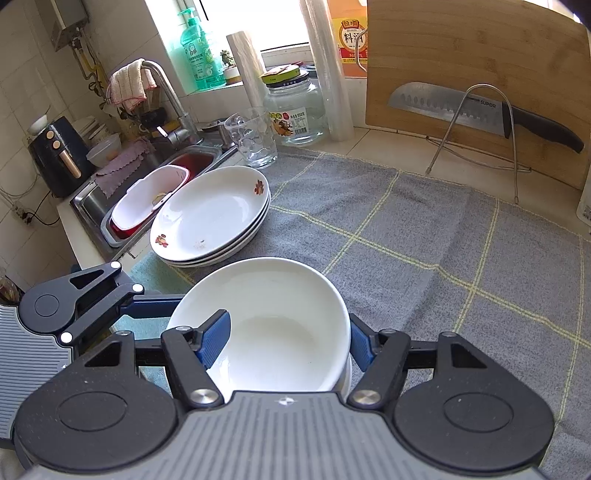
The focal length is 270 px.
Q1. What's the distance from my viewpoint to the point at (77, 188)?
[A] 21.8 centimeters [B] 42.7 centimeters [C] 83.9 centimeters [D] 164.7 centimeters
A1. C

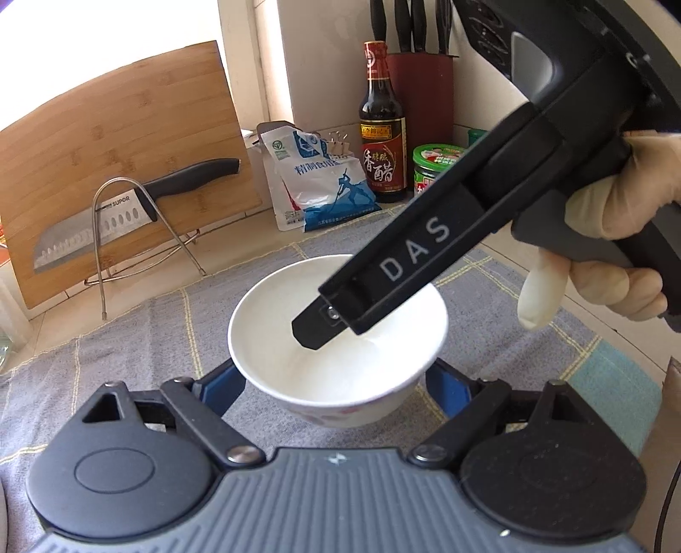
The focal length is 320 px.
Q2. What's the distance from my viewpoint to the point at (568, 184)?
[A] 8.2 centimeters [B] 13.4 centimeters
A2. A

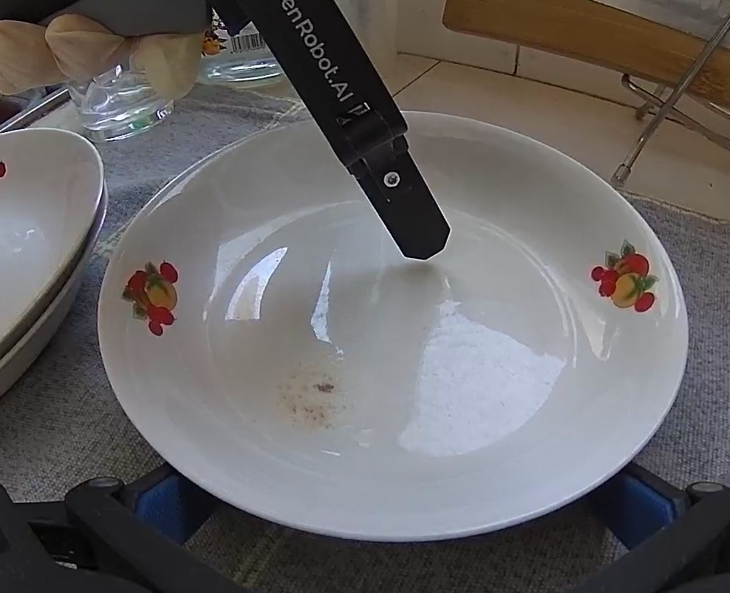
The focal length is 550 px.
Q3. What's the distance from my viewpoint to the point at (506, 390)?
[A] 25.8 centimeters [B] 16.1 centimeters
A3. B

